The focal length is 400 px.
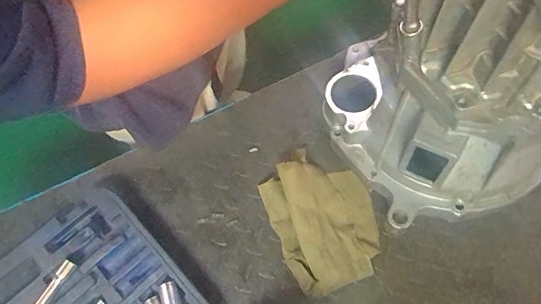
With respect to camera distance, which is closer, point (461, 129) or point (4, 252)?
point (461, 129)

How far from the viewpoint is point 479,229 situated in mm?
617

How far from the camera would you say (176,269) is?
21.71 inches

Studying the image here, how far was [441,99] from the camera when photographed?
16.87 inches

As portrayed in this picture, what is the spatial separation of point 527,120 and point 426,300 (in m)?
0.310

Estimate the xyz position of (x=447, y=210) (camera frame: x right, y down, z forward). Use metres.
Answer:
(0.238, 0.078, 0.537)

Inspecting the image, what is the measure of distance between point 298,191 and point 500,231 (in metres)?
0.323

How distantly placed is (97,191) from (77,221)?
0.049 meters

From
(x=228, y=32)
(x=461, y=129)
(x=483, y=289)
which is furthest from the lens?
(x=483, y=289)

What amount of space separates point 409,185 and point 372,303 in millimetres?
182

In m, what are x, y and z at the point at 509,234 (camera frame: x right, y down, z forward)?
(0.368, 0.126, 0.614)

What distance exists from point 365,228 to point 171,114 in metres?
0.328

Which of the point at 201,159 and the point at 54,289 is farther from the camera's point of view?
the point at 201,159

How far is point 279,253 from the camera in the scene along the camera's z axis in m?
0.603

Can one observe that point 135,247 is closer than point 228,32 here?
No

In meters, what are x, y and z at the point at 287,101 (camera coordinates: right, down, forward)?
(0.028, -0.084, 0.682)

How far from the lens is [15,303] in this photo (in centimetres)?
53.2

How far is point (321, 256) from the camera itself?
22.09 inches

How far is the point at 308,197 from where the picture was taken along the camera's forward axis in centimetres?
58.5

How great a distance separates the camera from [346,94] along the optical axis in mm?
587

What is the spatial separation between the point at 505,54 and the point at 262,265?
0.414 m

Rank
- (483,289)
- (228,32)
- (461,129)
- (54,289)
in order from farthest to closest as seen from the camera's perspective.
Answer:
1. (483,289)
2. (54,289)
3. (461,129)
4. (228,32)

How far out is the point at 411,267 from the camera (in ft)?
1.961
